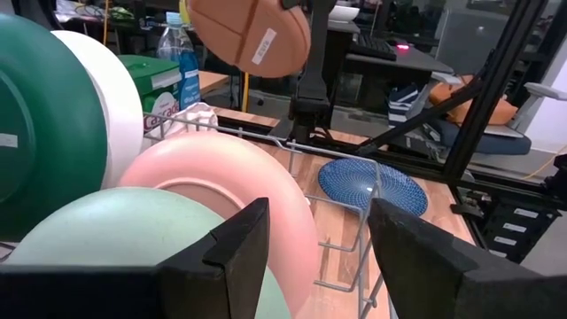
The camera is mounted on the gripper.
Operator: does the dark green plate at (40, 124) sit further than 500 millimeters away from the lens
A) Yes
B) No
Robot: B
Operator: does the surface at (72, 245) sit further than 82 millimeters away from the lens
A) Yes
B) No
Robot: A
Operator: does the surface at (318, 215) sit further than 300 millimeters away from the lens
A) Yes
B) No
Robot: A
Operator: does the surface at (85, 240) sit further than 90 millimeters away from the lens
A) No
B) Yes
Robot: B
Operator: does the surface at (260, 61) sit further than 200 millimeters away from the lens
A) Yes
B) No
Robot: A
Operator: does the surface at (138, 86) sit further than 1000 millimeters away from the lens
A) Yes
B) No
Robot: B
